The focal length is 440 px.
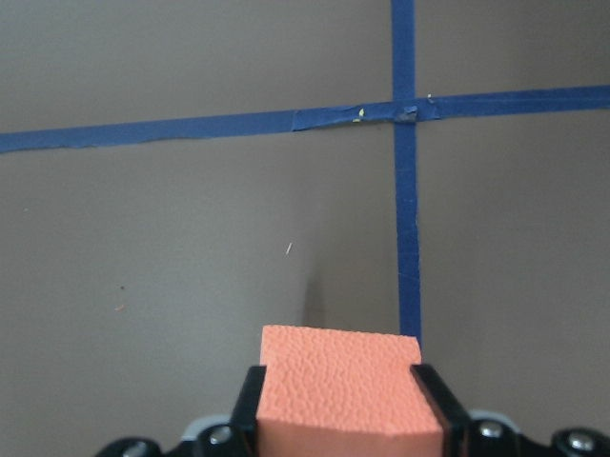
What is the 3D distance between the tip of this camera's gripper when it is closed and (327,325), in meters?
0.052

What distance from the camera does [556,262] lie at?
200 mm

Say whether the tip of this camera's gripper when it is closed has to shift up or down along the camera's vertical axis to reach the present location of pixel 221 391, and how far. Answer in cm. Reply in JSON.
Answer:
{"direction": "down", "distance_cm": 2.2}

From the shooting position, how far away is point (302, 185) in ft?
0.673

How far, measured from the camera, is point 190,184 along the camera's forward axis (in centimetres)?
21.0

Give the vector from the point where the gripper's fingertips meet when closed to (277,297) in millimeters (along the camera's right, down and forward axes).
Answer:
(-26, -26, 51)

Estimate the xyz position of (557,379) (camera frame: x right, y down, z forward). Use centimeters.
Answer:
(11.7, 7.0, 20.5)

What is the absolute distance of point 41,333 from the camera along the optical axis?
0.733 ft

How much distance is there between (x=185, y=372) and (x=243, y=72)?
0.147 metres

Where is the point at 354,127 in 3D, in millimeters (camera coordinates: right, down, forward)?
(22, -47, 201)

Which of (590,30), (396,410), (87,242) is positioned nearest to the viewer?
(396,410)

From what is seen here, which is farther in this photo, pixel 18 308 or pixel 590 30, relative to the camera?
pixel 18 308

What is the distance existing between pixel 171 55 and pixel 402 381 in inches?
6.75

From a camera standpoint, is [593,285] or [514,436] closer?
[514,436]

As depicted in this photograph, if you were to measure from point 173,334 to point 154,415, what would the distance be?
0.144 feet

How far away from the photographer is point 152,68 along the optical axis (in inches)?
8.09

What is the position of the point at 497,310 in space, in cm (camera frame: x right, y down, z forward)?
(8.8, 3.7, 20.4)

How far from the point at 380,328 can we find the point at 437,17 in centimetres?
14.3

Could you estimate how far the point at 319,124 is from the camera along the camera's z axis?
202 millimetres

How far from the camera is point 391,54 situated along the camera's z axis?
0.644 ft

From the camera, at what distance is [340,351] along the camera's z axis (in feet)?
0.511

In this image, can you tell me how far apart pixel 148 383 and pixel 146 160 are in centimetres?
11.1

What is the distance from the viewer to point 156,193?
0.693 feet

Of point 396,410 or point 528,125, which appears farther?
point 528,125

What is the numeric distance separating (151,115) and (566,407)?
0.238m

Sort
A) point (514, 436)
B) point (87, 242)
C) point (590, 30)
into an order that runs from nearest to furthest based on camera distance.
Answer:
point (514, 436)
point (590, 30)
point (87, 242)

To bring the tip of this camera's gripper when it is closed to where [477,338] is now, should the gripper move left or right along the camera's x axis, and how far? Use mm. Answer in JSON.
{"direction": "right", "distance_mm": 67}
